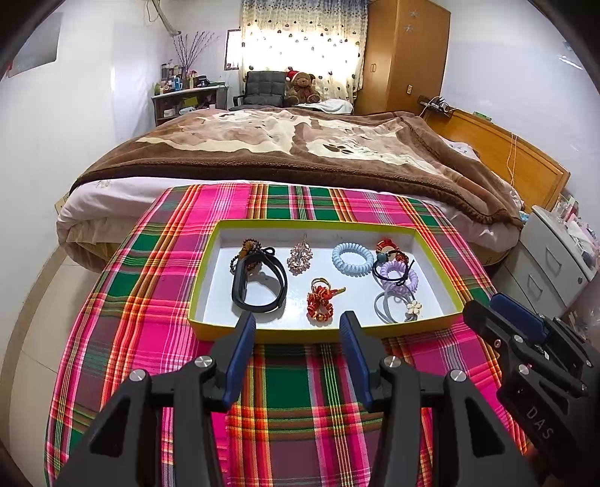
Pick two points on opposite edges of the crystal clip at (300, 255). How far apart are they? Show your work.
True size ≈ 3.0 cm
Edge pixels: (292, 248), (310, 264)
Size in pixels = √((310 − 292)² + (264 − 248)²) = 24 px
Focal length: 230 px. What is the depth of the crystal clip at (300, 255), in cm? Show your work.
Depth = focal length × true size / size in pixels = 230 × 3.0 / 24 = 28.8 cm
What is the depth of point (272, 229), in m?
0.29
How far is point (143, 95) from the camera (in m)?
1.38
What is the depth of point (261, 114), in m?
1.29
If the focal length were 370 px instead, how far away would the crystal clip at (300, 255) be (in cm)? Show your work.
Depth = focal length × true size / size in pixels = 370 × 3.0 / 24 = 46.2 cm
